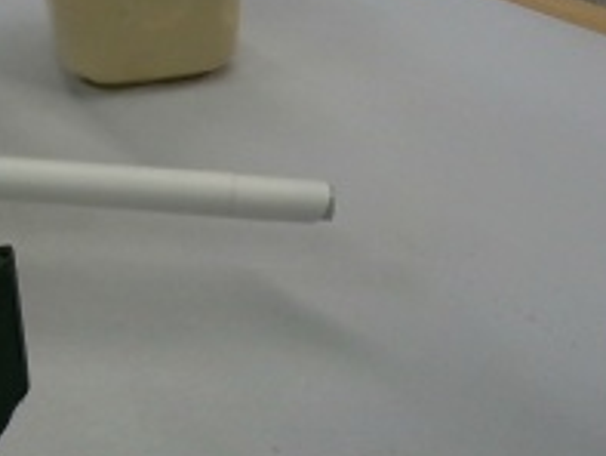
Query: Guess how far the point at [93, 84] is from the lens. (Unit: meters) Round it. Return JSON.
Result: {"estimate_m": 0.30}
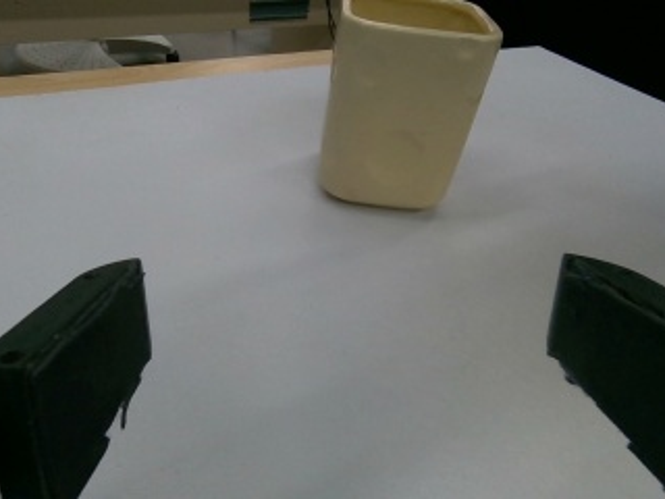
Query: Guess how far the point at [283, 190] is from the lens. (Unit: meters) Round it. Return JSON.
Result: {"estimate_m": 0.30}
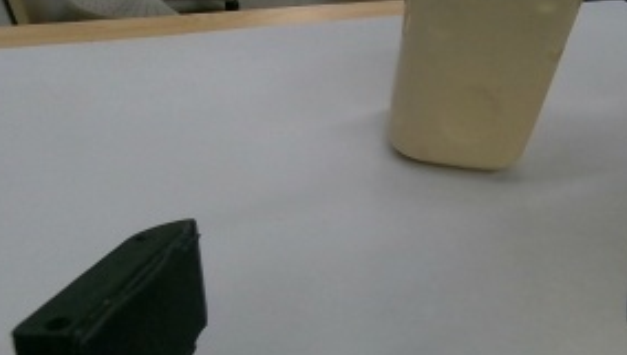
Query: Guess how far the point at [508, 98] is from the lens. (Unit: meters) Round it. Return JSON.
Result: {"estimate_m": 0.25}
